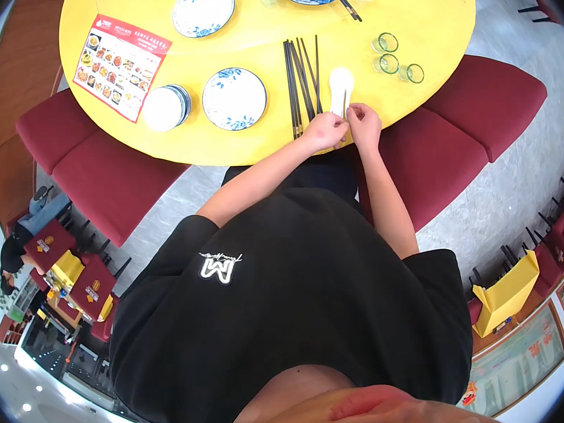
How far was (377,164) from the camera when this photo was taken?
0.425 metres

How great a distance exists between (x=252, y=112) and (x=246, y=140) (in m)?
0.084

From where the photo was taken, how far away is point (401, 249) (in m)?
0.362

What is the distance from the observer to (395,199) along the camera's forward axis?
0.401 m

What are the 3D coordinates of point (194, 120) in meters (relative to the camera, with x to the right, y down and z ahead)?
(-0.242, -0.250, 0.535)

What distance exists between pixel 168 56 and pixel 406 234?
2.347ft

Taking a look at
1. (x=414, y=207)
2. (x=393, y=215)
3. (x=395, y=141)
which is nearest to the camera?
(x=393, y=215)

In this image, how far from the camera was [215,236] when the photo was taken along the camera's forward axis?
28.2 centimetres

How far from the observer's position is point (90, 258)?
4.768ft

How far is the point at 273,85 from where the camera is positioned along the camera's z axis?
1.586 feet

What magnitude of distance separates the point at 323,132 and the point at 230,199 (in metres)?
0.223

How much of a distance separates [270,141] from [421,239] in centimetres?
167.6

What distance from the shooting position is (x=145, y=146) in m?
0.573

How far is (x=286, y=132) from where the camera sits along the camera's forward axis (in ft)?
1.806

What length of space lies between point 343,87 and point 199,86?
0.368 m

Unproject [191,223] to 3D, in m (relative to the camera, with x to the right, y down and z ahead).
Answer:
(-0.144, 0.019, 0.329)

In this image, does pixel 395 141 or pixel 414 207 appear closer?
pixel 414 207

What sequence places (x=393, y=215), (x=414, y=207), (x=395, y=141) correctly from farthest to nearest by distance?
1. (x=395, y=141)
2. (x=414, y=207)
3. (x=393, y=215)

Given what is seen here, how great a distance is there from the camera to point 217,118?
514 millimetres

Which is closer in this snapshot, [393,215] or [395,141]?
[393,215]

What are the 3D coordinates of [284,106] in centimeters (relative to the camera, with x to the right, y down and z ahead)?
(0.8, -26.3, 51.1)

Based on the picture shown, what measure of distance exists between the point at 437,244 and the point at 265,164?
186.8 cm
